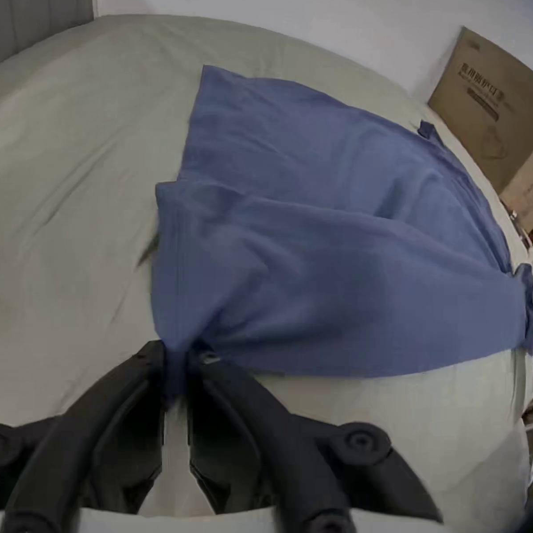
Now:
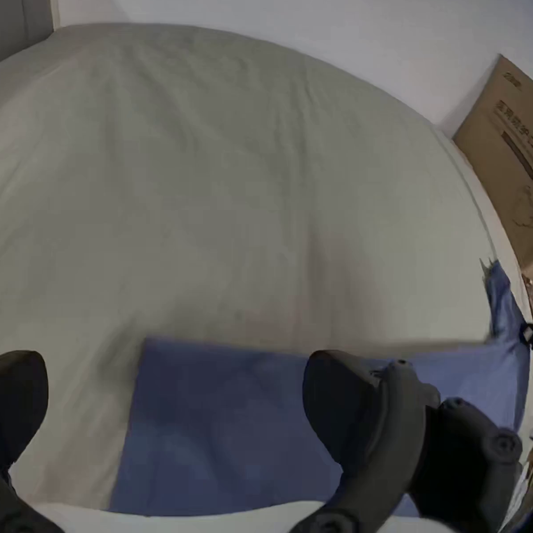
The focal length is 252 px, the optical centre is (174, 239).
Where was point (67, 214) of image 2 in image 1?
[151, 66]
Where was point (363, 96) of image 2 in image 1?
[329, 58]
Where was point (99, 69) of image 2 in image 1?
[146, 33]
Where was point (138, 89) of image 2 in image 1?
[174, 40]
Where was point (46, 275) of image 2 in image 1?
[145, 76]
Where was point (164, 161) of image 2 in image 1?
[195, 58]
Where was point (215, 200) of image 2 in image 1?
[222, 68]
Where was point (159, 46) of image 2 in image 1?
[180, 26]
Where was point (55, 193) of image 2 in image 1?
[142, 62]
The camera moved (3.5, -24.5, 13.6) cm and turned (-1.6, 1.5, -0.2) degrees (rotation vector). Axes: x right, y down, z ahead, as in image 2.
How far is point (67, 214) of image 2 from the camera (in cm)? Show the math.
Same point in image 1: (151, 66)
Lens distortion: too large to triangulate
Depth by eye ≈ 16.9 cm
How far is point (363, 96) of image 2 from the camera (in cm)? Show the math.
Same point in image 1: (329, 58)
Lens distortion: too large to triangulate
Depth by eye ≈ 40.9 cm
